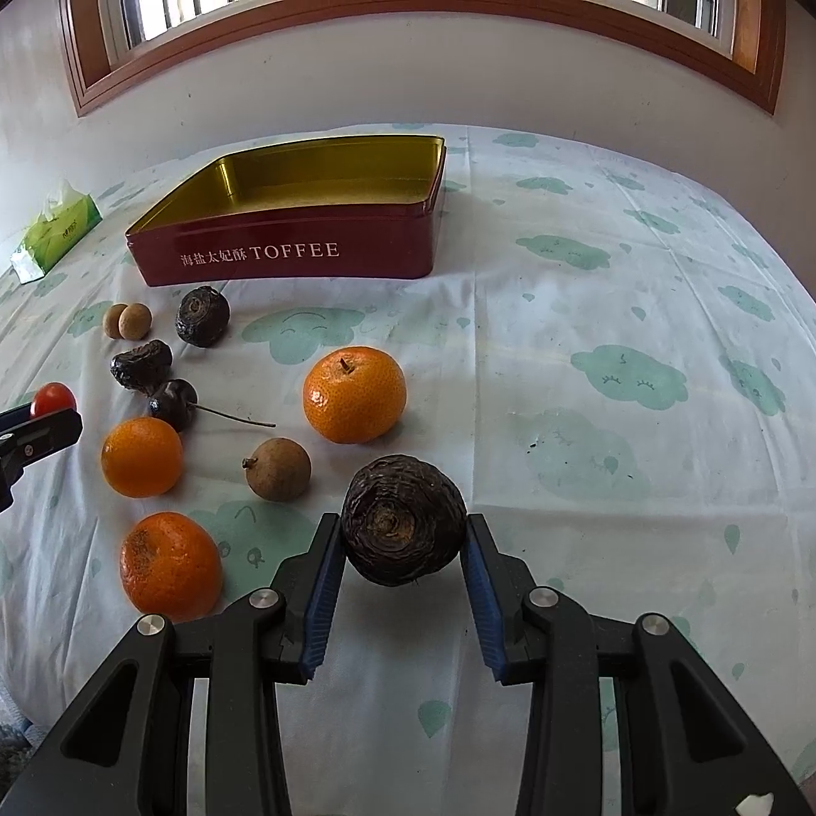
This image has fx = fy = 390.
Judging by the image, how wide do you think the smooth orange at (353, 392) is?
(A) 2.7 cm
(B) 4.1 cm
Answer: (B)
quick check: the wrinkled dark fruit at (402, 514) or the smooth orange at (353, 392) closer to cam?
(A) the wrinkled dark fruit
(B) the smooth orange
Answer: (A)
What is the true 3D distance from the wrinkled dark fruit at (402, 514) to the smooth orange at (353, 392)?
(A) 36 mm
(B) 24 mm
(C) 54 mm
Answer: (C)
